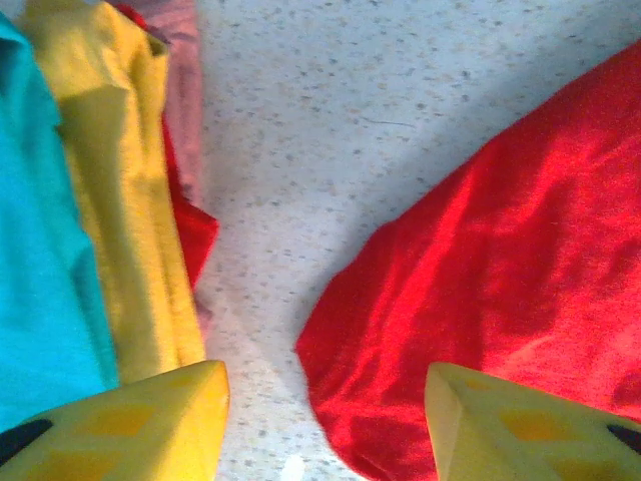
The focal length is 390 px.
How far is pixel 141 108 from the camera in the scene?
0.15 m

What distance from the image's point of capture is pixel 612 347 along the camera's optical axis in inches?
6.45

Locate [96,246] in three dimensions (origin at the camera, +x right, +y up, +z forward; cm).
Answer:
(-8.9, -0.2, 15.4)

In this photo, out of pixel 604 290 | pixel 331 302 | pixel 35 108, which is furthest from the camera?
pixel 331 302

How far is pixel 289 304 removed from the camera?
0.21 metres

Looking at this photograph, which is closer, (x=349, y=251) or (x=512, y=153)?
(x=512, y=153)

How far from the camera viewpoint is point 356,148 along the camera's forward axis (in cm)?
20.3

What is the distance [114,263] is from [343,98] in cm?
13.5

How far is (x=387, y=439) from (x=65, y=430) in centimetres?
16.2

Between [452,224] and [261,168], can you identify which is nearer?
[452,224]

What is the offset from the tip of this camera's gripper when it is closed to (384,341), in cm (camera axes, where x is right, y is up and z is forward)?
(2.8, -1.2, 8.6)

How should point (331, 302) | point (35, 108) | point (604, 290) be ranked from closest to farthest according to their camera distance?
1. point (35, 108)
2. point (604, 290)
3. point (331, 302)

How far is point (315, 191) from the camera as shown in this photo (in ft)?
0.68

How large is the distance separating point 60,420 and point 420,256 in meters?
0.14

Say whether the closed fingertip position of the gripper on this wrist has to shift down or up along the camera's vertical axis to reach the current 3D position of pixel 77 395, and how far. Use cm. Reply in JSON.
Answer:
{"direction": "down", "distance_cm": 2.5}

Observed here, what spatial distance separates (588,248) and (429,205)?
6.6cm

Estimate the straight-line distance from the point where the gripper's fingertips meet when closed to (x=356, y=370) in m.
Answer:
0.10

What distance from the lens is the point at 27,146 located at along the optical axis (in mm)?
131

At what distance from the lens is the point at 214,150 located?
0.702 ft

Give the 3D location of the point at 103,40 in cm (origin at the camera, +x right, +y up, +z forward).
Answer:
(-7.5, 6.9, 13.3)

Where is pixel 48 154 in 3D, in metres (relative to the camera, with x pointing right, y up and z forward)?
(-0.097, 0.030, 0.138)

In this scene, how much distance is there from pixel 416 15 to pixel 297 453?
23.8 centimetres

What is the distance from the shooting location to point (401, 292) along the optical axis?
6.84 inches

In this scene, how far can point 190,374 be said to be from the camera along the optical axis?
0.269 ft

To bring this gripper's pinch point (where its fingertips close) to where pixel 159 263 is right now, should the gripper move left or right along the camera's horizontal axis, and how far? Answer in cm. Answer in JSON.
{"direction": "left", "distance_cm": 6.6}

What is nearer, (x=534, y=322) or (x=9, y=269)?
(x=9, y=269)

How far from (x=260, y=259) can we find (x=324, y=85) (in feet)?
0.32
